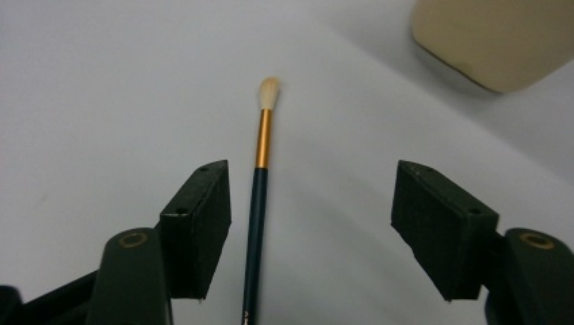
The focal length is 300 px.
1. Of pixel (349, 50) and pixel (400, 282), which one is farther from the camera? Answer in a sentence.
Comparing pixel (400, 282) with pixel (349, 50), the object at greater depth is pixel (349, 50).
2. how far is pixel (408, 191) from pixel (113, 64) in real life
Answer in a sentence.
Pixel (113, 64) and pixel (408, 191) are 0.188 m apart.
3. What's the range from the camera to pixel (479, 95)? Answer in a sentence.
Pixel (479, 95) lies at roughly 0.176 m from the camera.
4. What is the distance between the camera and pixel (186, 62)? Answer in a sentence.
Seen from the camera, pixel (186, 62) lies at a depth of 0.184 m.
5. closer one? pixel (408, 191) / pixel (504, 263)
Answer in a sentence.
From the camera's viewpoint, the closer of pixel (408, 191) and pixel (504, 263) is pixel (504, 263).
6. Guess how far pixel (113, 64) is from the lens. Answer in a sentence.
The estimated depth of pixel (113, 64) from the camera is 0.185 m.
